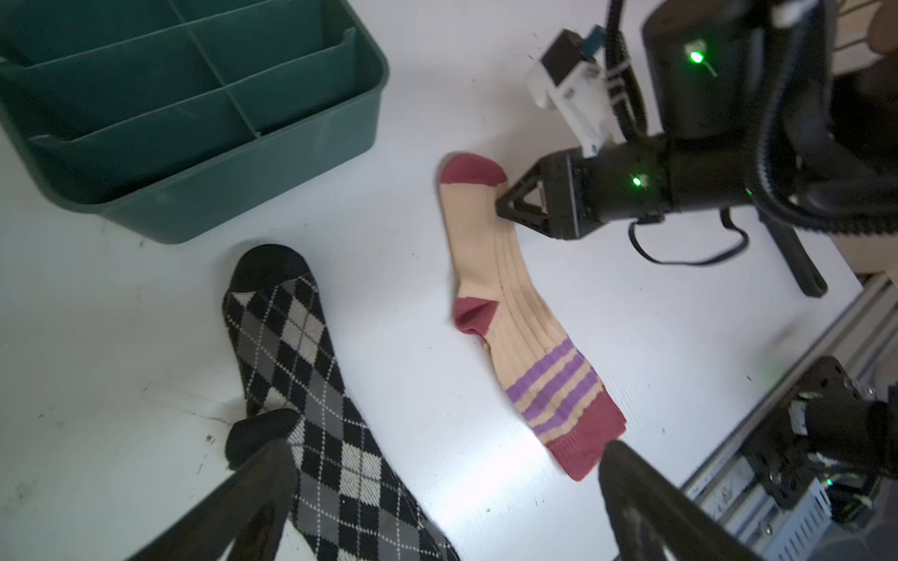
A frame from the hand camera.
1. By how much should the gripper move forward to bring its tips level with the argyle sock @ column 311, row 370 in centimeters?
14.0 cm
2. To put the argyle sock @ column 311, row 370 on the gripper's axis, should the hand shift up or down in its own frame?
down
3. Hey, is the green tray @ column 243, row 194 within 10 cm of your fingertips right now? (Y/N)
N
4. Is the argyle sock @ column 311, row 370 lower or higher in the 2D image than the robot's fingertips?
higher
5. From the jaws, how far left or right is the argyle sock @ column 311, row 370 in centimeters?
11.1 cm left
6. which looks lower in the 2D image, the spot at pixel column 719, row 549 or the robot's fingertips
the spot at pixel column 719, row 549
